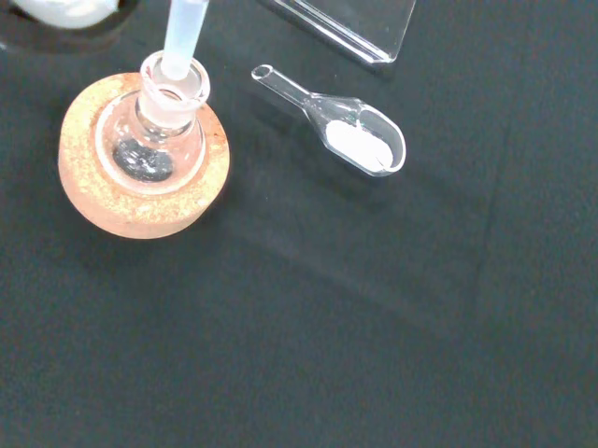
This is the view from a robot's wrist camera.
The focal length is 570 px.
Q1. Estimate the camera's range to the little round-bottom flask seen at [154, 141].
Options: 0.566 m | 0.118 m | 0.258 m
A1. 0.258 m

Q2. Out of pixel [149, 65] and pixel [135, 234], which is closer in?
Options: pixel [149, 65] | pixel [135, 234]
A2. pixel [149, 65]

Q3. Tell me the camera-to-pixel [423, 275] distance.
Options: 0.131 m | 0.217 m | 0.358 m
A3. 0.358 m

